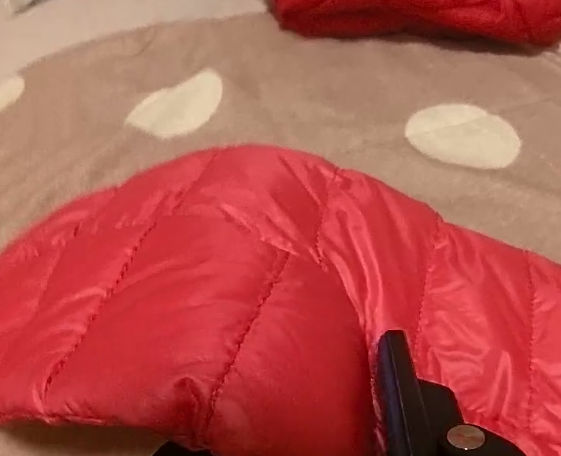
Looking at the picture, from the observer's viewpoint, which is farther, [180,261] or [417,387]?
[180,261]

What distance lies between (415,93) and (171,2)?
0.263m

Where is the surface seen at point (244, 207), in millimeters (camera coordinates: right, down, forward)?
(-11, -6, 142)

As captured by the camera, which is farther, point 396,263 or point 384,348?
point 396,263

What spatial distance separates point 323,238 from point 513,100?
213mm

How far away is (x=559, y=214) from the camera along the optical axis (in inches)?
8.28

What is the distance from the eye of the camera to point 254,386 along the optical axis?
0.287 ft

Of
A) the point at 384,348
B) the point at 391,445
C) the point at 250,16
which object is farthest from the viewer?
the point at 250,16

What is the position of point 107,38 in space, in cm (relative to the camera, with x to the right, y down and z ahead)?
(-15.0, -15.7, 37.1)

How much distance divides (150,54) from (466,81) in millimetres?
231

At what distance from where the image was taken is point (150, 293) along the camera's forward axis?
110mm

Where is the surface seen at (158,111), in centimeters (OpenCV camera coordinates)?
(-7.6, -7.0, 28.6)

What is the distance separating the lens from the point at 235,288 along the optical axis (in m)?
0.107

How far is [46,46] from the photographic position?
376 mm

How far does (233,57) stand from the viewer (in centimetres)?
33.0

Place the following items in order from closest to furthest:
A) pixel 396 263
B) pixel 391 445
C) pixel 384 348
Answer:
1. pixel 391 445
2. pixel 384 348
3. pixel 396 263

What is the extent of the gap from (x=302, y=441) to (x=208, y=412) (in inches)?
0.71

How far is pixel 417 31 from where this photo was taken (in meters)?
0.337

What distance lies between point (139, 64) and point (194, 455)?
1.027 ft

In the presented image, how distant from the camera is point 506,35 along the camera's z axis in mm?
311

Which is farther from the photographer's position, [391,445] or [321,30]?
[321,30]

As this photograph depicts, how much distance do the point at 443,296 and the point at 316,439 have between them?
66 mm

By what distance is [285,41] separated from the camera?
344 mm
